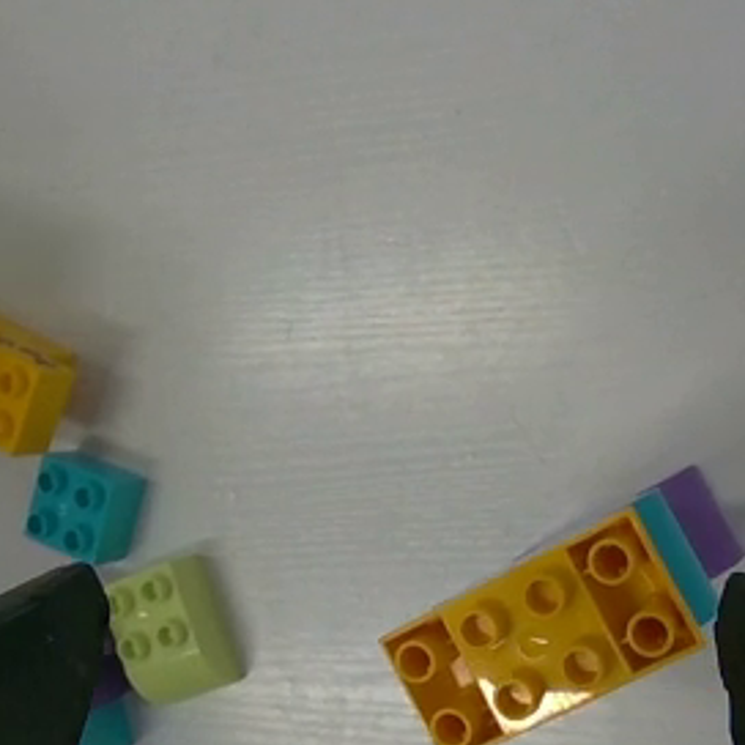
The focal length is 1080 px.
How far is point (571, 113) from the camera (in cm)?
32.6
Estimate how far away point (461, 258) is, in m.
0.340
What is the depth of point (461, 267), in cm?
34.0
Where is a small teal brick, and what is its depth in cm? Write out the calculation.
Position in the image: (83, 510)
Opposite edges: (33, 494), (136, 521)
Size in pixels = √((136 − 33)² + (521 − 494)²) = 106 px
Real size ≈ 3.7 cm
Depth = focal length × real size ÷ size in pixels = 1080 × 3.7 ÷ 106 = 37.7 cm
